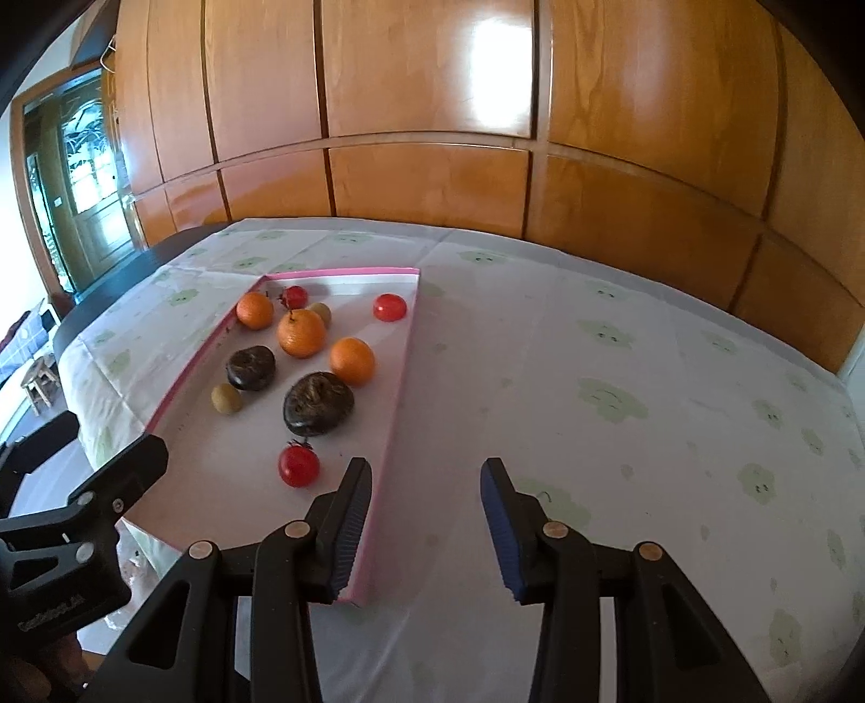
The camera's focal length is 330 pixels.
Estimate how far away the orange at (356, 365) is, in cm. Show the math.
Actual span ≈ 3.7 cm
Endpoints: (335, 343), (370, 379)
Span in the image = √((370 - 335)² + (379 - 343)²) = 50 px
Distance = focal length × actual span / span in the image = 330 × 3.7 / 50 = 24.4 cm
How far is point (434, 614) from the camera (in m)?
0.138
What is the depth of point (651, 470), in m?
0.195
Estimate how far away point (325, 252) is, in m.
0.435
